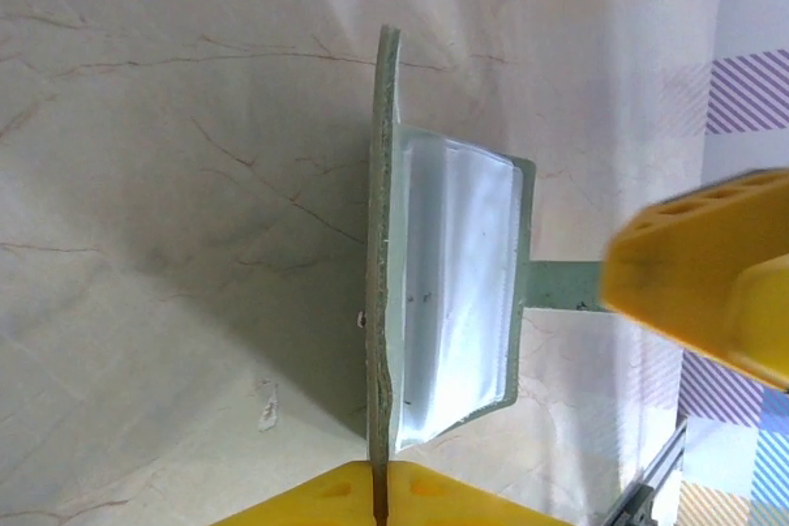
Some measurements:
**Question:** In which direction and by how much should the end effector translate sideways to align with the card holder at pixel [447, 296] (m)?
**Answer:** right 0.022 metres

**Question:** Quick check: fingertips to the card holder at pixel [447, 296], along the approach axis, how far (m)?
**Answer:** approximately 0.078 metres

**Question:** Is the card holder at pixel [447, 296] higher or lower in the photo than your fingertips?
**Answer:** higher

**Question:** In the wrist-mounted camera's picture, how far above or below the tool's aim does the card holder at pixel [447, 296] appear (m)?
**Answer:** up 0.001 metres

